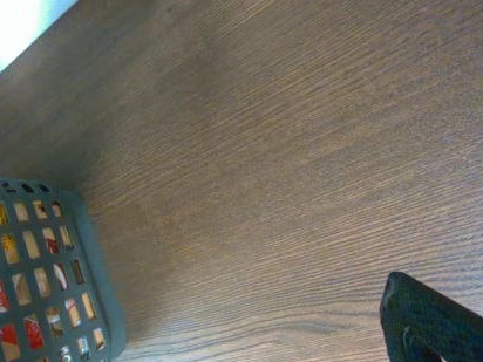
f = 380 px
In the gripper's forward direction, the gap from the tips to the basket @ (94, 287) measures 9.2 inches.
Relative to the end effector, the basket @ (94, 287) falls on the left.
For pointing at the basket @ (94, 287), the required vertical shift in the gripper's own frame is down.
